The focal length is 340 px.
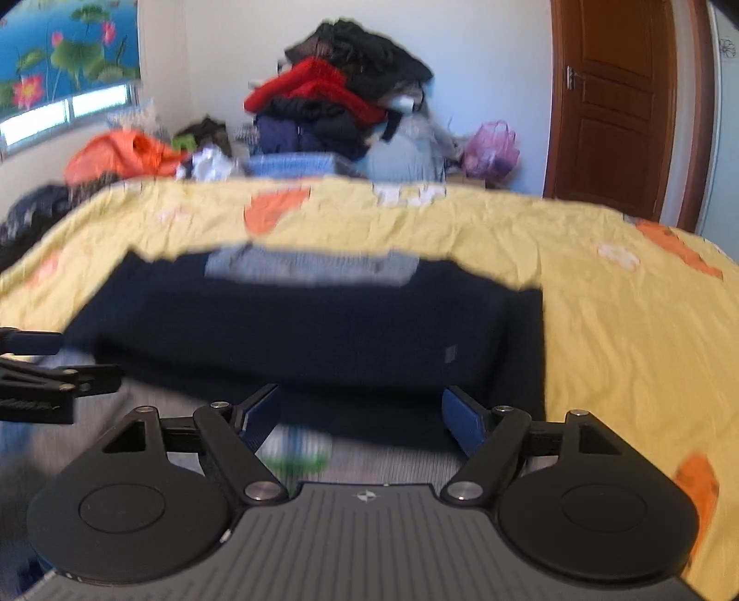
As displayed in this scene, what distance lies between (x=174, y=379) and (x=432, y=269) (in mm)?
222

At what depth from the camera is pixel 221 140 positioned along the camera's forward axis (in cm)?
218.8

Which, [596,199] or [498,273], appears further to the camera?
[596,199]

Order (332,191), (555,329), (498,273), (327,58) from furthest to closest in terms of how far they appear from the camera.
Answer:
(327,58) → (332,191) → (498,273) → (555,329)

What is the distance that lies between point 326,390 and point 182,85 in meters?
3.038

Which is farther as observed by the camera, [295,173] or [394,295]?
[295,173]

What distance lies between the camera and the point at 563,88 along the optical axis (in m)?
1.472

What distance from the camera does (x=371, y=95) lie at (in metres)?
1.445

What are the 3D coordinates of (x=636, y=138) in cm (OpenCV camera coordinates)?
(171.0, -107.3, 145.2)

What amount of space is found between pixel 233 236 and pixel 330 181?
8.70 inches

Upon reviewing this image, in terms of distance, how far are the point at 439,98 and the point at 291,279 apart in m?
2.032

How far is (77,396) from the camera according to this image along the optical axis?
0.146 metres

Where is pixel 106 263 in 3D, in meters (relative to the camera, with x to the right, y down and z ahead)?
(-0.336, -0.060, 0.353)

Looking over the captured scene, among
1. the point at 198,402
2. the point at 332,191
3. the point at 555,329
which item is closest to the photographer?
the point at 198,402

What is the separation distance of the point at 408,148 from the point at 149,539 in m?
1.720

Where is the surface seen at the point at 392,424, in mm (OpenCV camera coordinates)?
(14, 58, 166)

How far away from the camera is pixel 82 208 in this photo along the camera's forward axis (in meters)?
0.475

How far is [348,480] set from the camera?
145 mm

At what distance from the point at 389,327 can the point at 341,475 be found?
0.318ft

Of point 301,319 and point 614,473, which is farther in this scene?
point 301,319

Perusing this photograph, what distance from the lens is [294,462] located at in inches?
6.03

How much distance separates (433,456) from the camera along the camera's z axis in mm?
152

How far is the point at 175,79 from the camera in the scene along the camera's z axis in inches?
78.21
